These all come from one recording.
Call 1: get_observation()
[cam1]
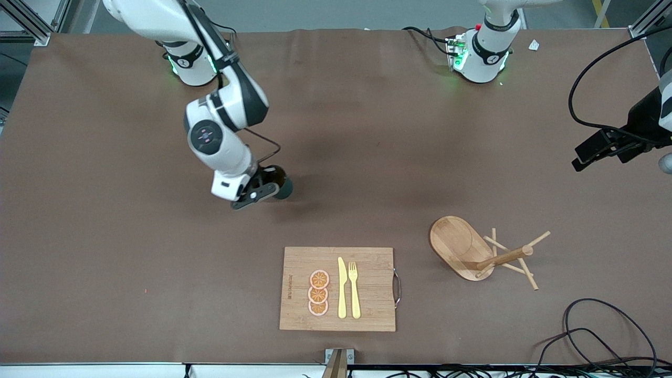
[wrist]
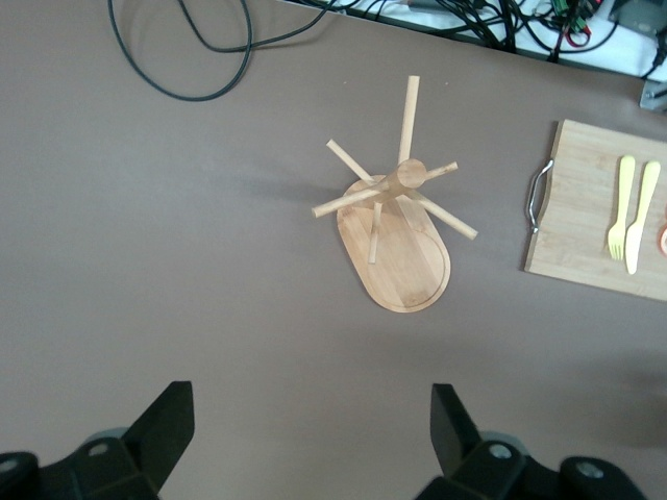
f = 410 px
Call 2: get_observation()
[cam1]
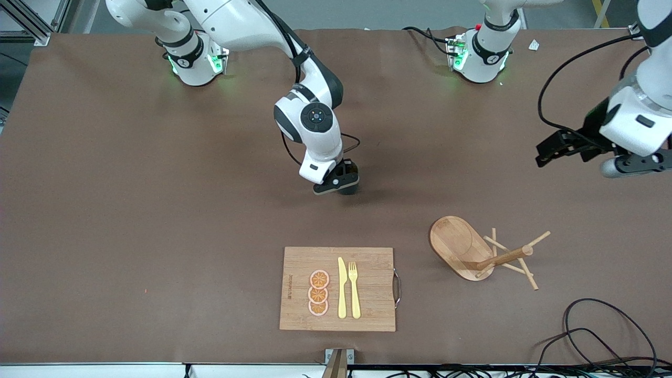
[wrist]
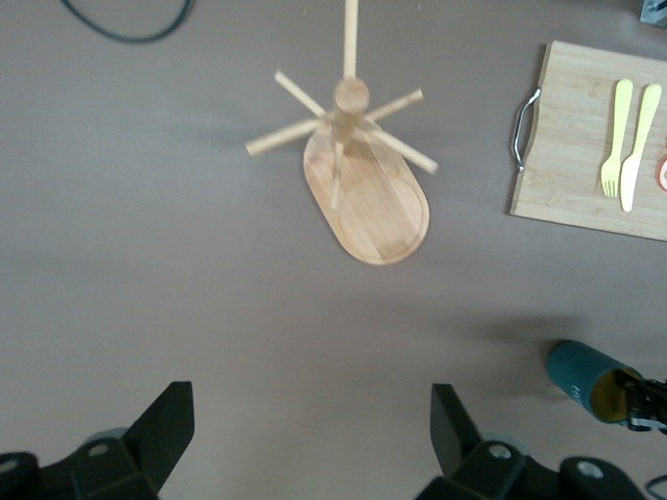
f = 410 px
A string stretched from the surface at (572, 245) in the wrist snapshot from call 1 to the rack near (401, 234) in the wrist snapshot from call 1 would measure 267 mm.
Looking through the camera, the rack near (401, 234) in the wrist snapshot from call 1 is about 615 mm away.
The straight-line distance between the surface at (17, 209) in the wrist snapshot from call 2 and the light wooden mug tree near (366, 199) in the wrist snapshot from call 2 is 495 mm.
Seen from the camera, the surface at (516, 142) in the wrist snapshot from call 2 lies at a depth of 571 mm.
